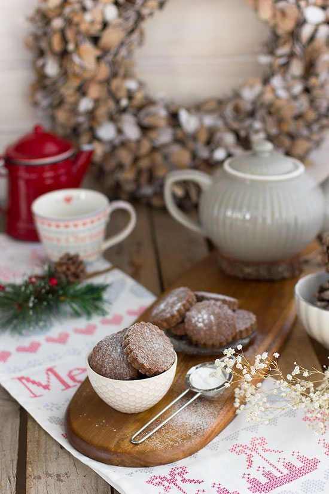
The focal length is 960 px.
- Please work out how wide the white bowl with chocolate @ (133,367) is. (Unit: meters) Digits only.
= 0.088
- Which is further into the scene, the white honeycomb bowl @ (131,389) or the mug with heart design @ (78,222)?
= mug with heart design
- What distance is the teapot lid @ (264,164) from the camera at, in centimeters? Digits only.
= 118.3
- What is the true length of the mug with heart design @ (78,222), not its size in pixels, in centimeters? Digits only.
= 13.4
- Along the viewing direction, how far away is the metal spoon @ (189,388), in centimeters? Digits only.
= 98.1
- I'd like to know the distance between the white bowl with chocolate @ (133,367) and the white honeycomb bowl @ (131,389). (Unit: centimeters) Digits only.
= 2.2
